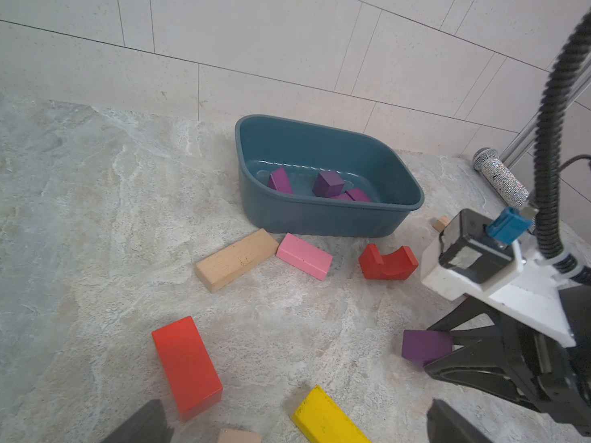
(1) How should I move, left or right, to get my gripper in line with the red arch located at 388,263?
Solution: right
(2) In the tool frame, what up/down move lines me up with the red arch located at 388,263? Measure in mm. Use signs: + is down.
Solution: 79
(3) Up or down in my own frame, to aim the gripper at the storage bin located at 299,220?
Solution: down
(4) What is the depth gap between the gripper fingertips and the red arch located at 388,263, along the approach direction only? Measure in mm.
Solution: 225
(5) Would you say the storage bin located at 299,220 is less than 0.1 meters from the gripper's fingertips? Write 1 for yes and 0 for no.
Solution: 0
